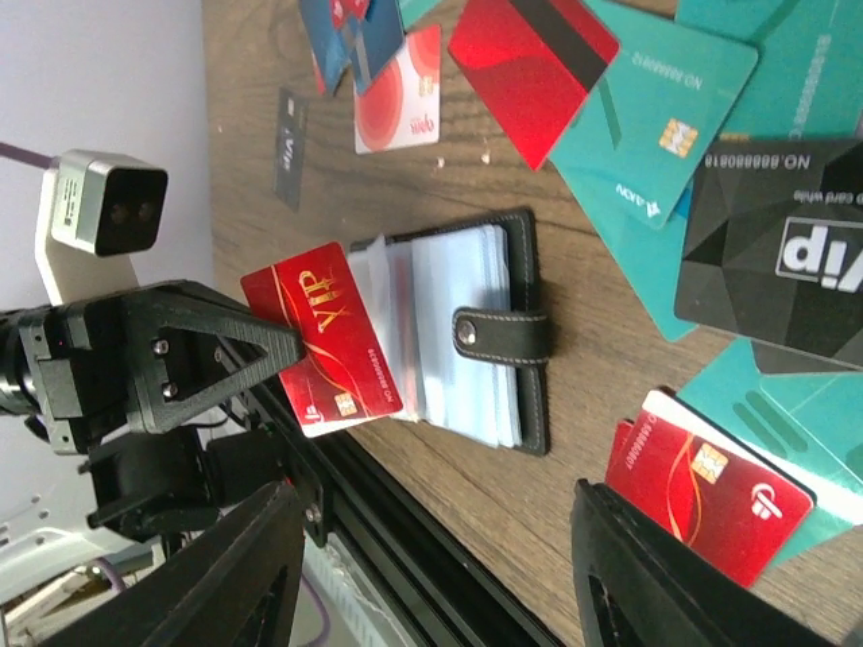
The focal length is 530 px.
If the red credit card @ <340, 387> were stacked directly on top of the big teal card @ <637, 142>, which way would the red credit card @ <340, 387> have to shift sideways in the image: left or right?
right
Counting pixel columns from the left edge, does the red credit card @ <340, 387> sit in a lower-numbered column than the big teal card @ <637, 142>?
yes
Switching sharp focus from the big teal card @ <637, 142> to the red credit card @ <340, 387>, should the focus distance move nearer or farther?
farther
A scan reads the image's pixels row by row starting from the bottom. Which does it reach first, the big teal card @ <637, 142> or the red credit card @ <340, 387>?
the red credit card
